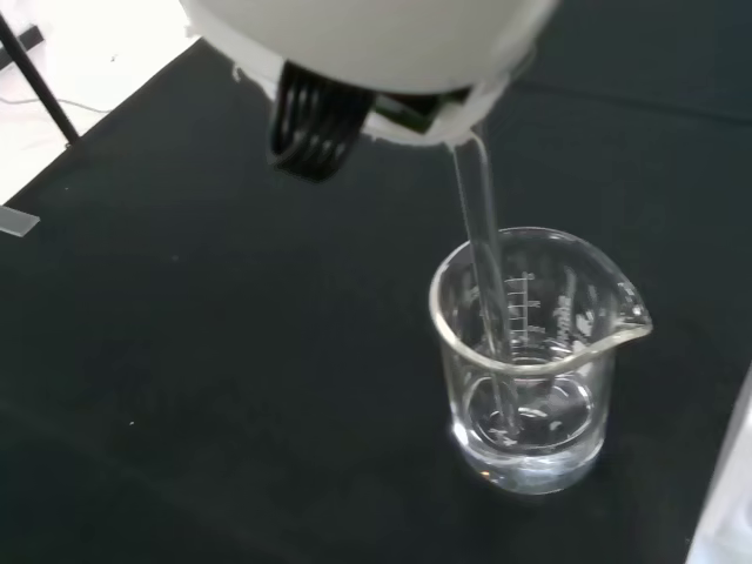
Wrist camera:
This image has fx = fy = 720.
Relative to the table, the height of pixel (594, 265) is nine centimetres.
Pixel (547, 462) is three centimetres above the table.
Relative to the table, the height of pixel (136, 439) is zero centimetres.
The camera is twenty-nine centimetres above the table.
